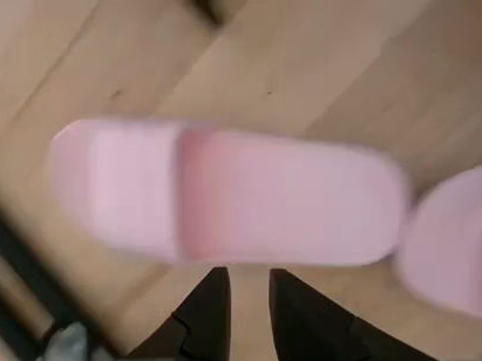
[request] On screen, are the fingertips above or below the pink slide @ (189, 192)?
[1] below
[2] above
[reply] [1]
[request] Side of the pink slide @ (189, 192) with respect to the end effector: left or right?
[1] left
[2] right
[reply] [1]
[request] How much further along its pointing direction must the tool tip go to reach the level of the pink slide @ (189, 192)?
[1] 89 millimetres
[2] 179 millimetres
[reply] [2]
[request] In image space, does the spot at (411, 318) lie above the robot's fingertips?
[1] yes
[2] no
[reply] [2]
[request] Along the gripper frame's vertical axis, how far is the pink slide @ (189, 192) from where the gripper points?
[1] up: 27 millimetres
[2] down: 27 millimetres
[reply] [2]
